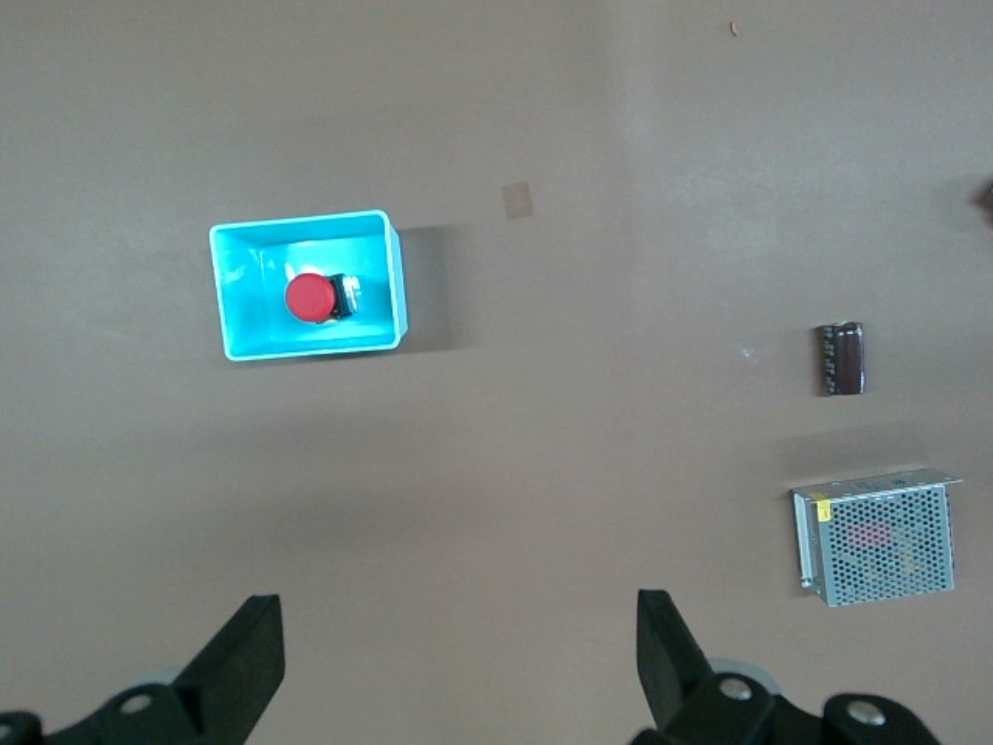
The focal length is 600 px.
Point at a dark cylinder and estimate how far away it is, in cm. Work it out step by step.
Location: (843, 359)
Edge pixels: (837, 324), (843, 395)
Apparent span = sqrt((843 - 837)^2 + (395 - 324)^2) = 71 px
Physical span: about 6.2 cm
Distance from the camera = focal length * physical span / apparent span = 600 * 6.2 / 71 = 52.4 cm
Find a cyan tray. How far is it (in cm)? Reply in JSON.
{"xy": [235, 297], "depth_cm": 49.4}
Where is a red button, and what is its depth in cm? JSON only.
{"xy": [311, 297], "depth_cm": 46.7}
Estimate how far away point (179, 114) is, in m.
0.529
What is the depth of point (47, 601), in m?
0.590
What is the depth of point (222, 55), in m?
0.521
